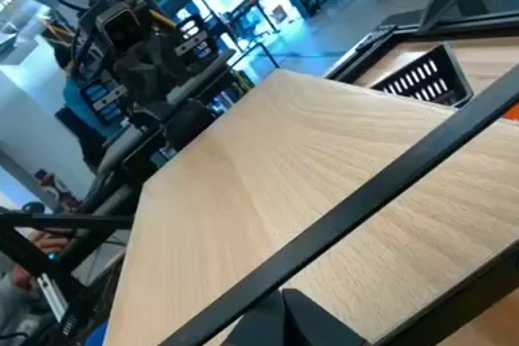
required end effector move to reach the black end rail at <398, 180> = 24 mm right, 33 mm up, 2 mm back.
